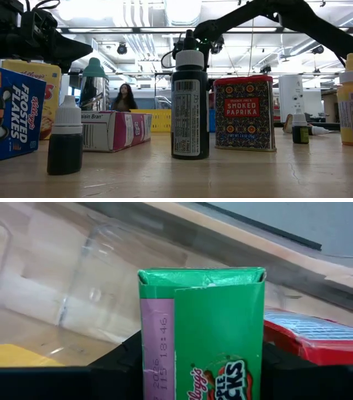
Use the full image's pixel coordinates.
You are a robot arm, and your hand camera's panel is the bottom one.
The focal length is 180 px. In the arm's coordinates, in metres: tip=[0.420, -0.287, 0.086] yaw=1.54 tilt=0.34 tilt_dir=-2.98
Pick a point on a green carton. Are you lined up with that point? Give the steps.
Green carton: at (201, 334)
Going straight down, the gripper lands at: (192, 332)
Gap right in the picture: about 0.002 m
Gap up in the picture: about 0.009 m
Picture right, in the arm's axes = (cos(yaw), sin(yaw)) = (cos(1.54), sin(1.54)) = (0.031, 1.000)
Picture up, in the arm's axes = (-sin(yaw), cos(yaw)) = (-1.000, 0.031)
Move = gap right * picture right + gap up * picture up = 0.002 * (0.031, 1.000) + 0.009 * (-1.000, 0.031) = (-0.009, 0.002) m
New position = tip + move = (0.420, -0.287) + (-0.009, 0.002) = (0.411, -0.285) m
Length of the move = sqrt((-0.009)^2 + 0.002^2) = 0.009 m
Lined up (within 0.02 m)? 0.009 < 0.02, so yes
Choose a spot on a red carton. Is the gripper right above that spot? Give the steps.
Red carton: at (309, 337)
Going straight down, the gripper lands at: (192, 332)
Gap right in the picture: about 0.051 m
Gap up in the picture: about 0.004 m
Picture right, in the arm's axes = (cos(yaw), sin(yaw)) = (cos(1.54), sin(1.54)) = (0.031, 1.000)
Picture up, in the arm's axes = (-sin(yaw), cos(yaw)) = (-1.000, 0.031)
Move = gap right * picture right + gap up * picture up = 0.051 * (0.031, 1.000) + 0.004 * (-1.000, 0.031) = (-0.002, 0.051) m
New position = tip + move = (0.420, -0.287) + (-0.002, 0.051) = (0.418, -0.236) m
Length of the move = sqrt((-0.002)^2 + 0.051^2) = 0.051 m
Lined up (within 0.02 m)? 0.051 >= 0.02, so no
